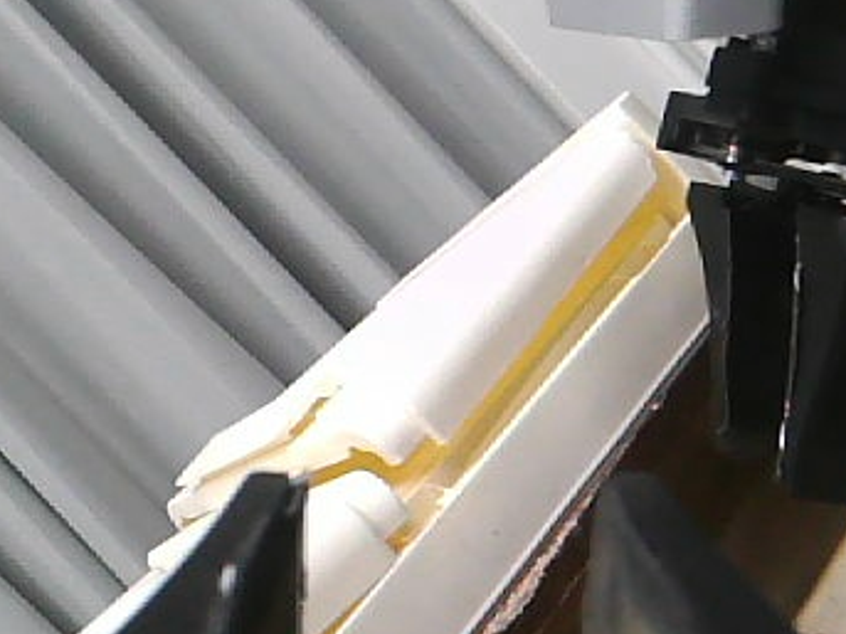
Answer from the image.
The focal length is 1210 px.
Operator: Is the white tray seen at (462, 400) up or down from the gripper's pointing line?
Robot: Down.
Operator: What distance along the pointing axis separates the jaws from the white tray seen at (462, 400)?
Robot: Approximately 0.214 metres.
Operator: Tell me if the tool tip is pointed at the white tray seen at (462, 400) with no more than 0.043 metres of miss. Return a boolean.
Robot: False
